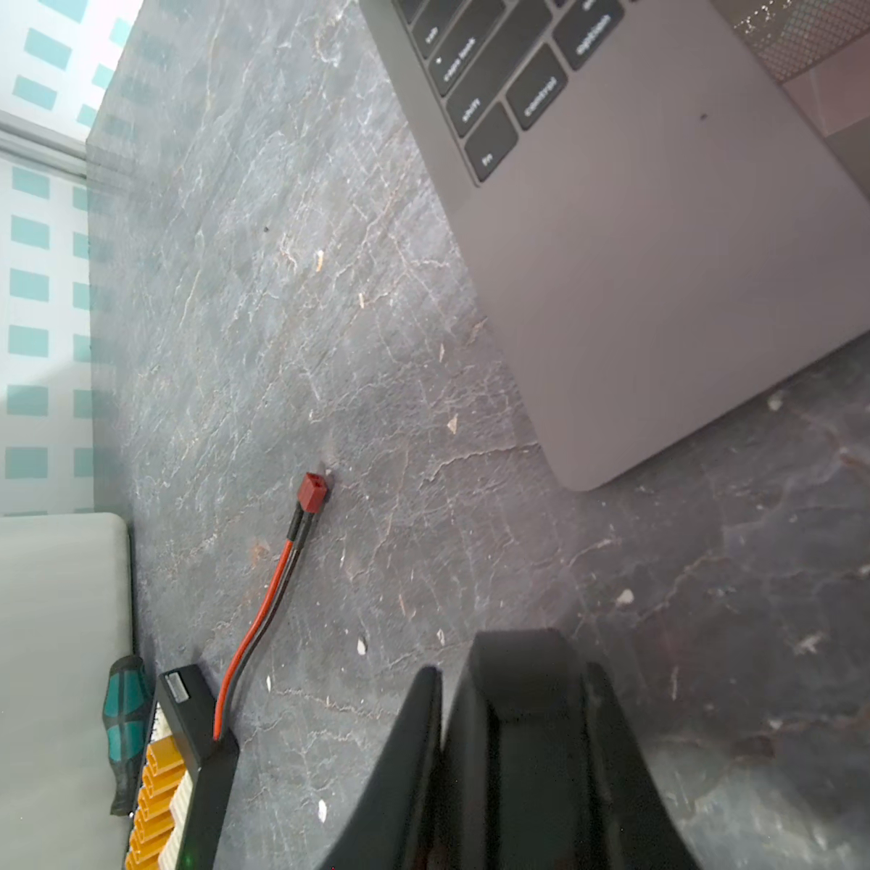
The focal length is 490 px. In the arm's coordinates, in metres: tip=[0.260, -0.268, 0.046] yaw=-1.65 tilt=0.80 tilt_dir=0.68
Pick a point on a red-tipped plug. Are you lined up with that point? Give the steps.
Red-tipped plug: at (315, 488)
Where the gripper would land if it went straight down: (595, 635)
Offset right in the picture: about -0.123 m
Offset up in the picture: about 0.033 m
Picture right, in the arm's axes = (cos(yaw), sin(yaw)) = (cos(-1.65), sin(-1.65)) = (-0.079, -0.997)
Picture up, in the arm's axes = (-sin(yaw), cos(yaw)) = (0.997, -0.079)
Move = offset right * picture right + offset up * picture up = -0.123 * (-0.079, -0.997) + 0.033 * (0.997, -0.079) = (0.043, 0.120) m
Target = tip + move = (0.260, -0.268) + (0.043, 0.120) = (0.303, -0.148) m
Distance to move = sqrt(0.043^2 + 0.120^2) = 0.127 m
Lined up (within 0.02 m)? 0.127 >= 0.02, so no
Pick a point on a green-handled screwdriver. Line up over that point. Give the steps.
Green-handled screwdriver: at (125, 707)
Where the gripper would land if it went straight down: (595, 635)
Offset right in the picture: about -0.317 m
Offset up in the picture: about -0.098 m
Picture right, in the arm's axes = (cos(yaw), sin(yaw)) = (cos(-1.65), sin(-1.65)) = (-0.079, -0.997)
Picture up, in the arm's axes = (-sin(yaw), cos(yaw)) = (0.997, -0.079)
Move = offset right * picture right + offset up * picture up = -0.317 * (-0.079, -0.997) + (-0.098) * (0.997, -0.079) = (-0.073, 0.324) m
Target = tip + move = (0.260, -0.268) + (-0.073, 0.324) = (0.187, 0.056) m
Distance to move = sqrt((-0.073)^2 + 0.324^2) = 0.332 m
Already lined up (within 0.02 m)? 0.332 >= 0.02, so no
